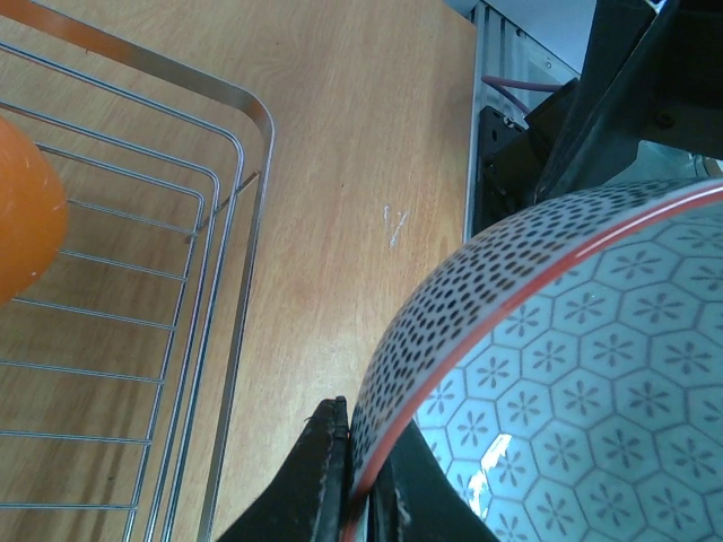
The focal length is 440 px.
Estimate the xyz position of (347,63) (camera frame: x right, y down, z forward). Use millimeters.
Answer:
(-10, -202, 436)

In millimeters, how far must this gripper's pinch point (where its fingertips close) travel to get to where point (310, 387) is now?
213

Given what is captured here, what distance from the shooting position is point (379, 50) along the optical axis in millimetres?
470

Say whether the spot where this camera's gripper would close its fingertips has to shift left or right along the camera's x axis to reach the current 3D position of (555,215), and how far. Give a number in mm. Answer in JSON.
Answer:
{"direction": "right", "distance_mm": 35}

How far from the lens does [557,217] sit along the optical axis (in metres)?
0.078

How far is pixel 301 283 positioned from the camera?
325mm

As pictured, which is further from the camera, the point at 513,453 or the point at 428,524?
the point at 513,453

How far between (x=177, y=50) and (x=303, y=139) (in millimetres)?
117

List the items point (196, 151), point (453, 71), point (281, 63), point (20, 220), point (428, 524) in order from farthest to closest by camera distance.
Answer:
point (453, 71), point (281, 63), point (196, 151), point (20, 220), point (428, 524)

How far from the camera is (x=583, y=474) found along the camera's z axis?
12.6 centimetres

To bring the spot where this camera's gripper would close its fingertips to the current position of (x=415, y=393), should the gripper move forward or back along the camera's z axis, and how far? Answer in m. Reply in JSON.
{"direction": "back", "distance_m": 0.028}

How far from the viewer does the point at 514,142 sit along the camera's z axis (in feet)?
1.442

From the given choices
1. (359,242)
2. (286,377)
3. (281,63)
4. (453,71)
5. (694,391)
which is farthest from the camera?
(453,71)

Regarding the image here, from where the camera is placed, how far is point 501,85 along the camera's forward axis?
1.824ft

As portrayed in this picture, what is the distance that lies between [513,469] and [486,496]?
1.2 centimetres

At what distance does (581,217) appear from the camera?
7.3 centimetres

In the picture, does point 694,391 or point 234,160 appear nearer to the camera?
point 694,391

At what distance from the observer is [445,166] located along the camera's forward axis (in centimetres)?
45.6

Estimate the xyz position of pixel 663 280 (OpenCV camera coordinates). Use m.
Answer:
(0.077, 0.003, 0.110)

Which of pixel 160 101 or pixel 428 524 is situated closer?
pixel 428 524

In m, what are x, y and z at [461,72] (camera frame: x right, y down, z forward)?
(0.126, -0.238, 0.536)

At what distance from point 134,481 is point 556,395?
0.720 ft

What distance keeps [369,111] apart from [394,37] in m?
0.126

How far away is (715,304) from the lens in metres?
0.108

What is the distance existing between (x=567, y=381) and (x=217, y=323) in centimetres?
21.8

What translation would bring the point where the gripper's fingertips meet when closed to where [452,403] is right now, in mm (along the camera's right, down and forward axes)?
(25, 4, 27)

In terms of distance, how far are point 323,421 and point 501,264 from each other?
0.042 meters
